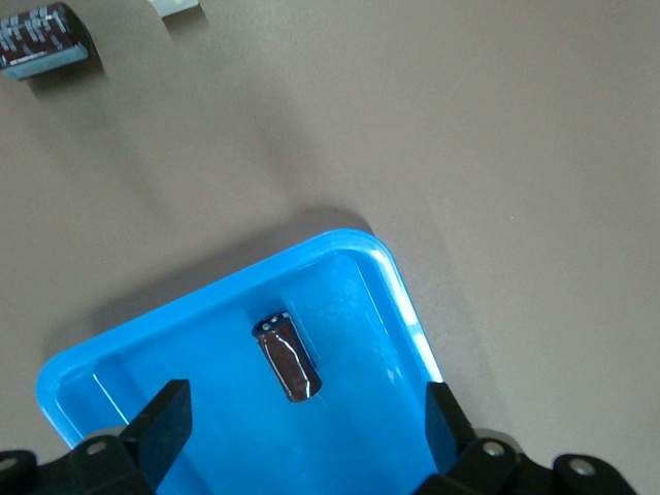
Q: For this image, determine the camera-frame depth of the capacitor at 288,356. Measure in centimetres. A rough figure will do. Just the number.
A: 28
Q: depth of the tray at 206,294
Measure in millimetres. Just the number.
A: 260
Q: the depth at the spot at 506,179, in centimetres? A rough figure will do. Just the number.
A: 29
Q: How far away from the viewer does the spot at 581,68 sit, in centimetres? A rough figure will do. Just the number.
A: 27
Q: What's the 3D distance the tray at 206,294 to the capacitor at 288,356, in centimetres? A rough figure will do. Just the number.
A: 7
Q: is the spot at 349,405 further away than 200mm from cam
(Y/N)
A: Y
